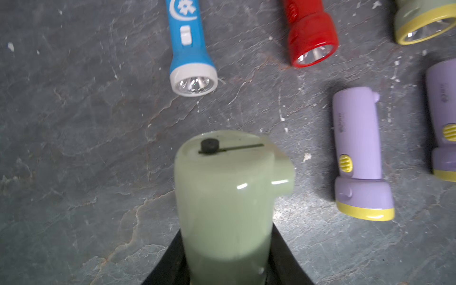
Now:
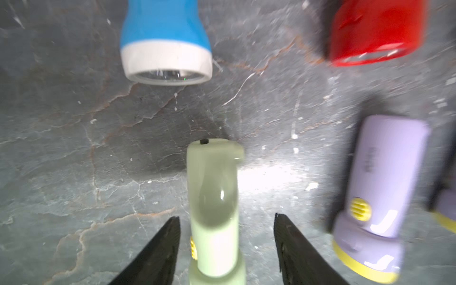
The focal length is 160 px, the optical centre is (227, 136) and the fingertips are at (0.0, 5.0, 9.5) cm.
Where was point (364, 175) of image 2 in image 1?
[340, 135]
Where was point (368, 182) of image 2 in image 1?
[344, 139]
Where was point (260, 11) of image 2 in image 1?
[243, 47]
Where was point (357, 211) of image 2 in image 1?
[343, 165]
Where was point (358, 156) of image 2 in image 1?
[335, 126]
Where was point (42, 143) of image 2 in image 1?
[120, 143]
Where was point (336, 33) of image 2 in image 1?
[289, 47]
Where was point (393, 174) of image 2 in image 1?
[358, 127]
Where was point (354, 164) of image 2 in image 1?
[335, 133]
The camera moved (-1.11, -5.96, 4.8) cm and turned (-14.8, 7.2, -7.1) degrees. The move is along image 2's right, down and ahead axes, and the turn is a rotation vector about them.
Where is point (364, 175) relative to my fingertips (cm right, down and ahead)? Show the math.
In image 1: (340, 135)
Lens distortion: small
Corrected for the turn = (340, 135) rotated by (14.8, -7.2, 7.1) degrees = (316, 107)
Shift in y = 107 - 175 = -68 px
Pixels from centre = 107 - 136 = -29 px
Depth = (focal length * move down - pixels from centre * move ahead) / shift = (160 * (-5.96) - (-29) * 4.8) / (-68) = (-953.6 - (-139.2)) / (-68) = -814.4 / (-68) = 12.0 cm
Right of the camera = (x - centre x) * depth / focal length = (364 - 227) * 12.0 / 160 = 10.3 cm
Down from the camera = (y - centre y) * depth / focal length = (175 - 136) * 12.0 / 160 = 2.9 cm
From the fingertips = (right, down, depth) - fingertips = (10.3, 2.9, 12.0) - (0.0, 5.0, 9.5) = (10.3, -2.1, 2.5) cm
Between the fingers? no
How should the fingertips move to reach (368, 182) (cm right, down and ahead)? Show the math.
In image 1: (344, 139)
Lens distortion: small
Corrected for the turn = (344, 139) rotated by (14.8, -7.2, 7.1) degrees = (319, 111)
Shift in y = 111 - 182 = -71 px
Pixels from centre = 111 - 136 = -25 px
Depth = (focal length * move down - pixels from centre * move ahead) / shift = (160 * (-5.96) - (-25) * 4.8) / (-71) = (-953.6 - (-120)) / (-71) = -833.6 / (-71) = 11.7 cm
Right of the camera: about 10.3 cm
Down from the camera: about 3.2 cm
From the fingertips = (right, down, depth) - fingertips = (10.3, 3.2, 11.7) - (0.0, 5.0, 9.5) = (10.3, -1.8, 2.2) cm
Between the fingers? no
